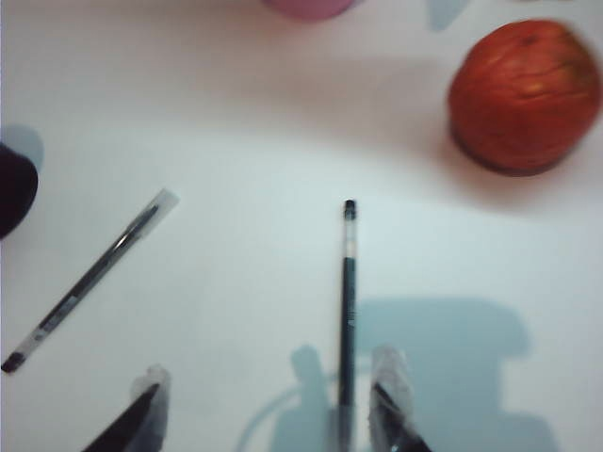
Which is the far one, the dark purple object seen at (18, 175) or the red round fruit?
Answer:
the dark purple object
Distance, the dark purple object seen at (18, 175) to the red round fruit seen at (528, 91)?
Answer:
about 33.8 centimetres
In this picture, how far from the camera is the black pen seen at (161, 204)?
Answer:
about 29.6 centimetres
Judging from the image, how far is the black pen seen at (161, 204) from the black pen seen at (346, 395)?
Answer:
about 17.5 centimetres
